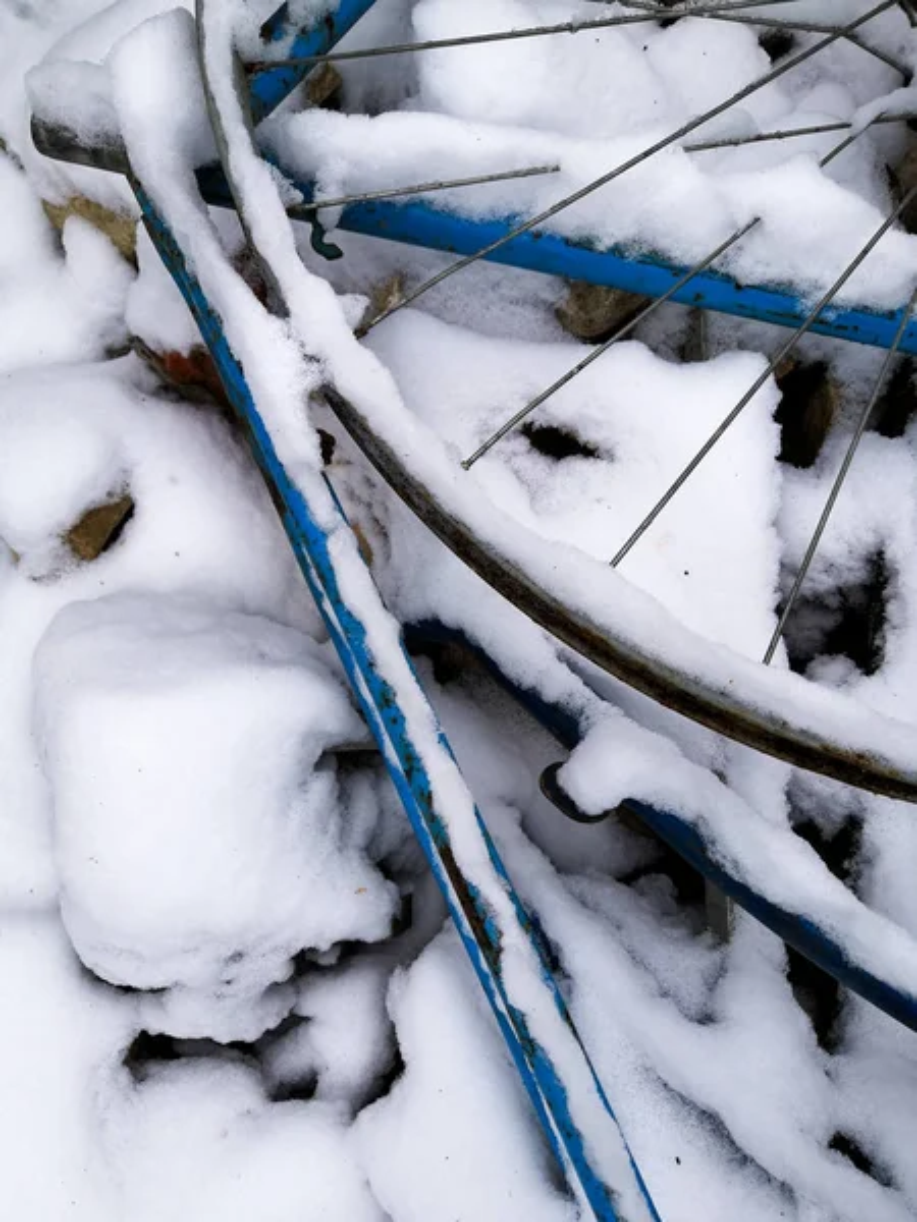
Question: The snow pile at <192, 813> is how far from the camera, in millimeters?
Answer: The depth is 579 millimetres.

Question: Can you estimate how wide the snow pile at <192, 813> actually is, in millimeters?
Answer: Approximately 136 millimetres.

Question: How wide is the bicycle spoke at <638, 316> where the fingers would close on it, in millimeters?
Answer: About 2 millimetres.

